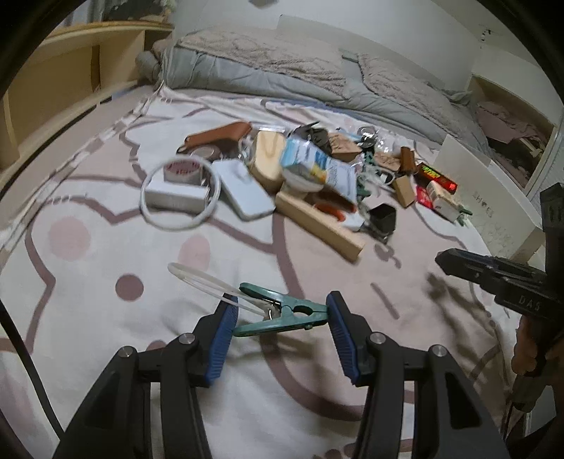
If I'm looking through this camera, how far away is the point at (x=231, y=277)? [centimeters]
around 15.4 cm
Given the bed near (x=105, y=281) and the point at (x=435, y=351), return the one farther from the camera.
the bed near (x=105, y=281)
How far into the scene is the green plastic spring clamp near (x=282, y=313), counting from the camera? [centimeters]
around 10.7 cm
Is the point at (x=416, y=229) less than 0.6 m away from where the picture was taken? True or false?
true
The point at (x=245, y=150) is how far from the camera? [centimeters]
around 25.5 cm
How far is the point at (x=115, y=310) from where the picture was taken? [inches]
around 4.3 in
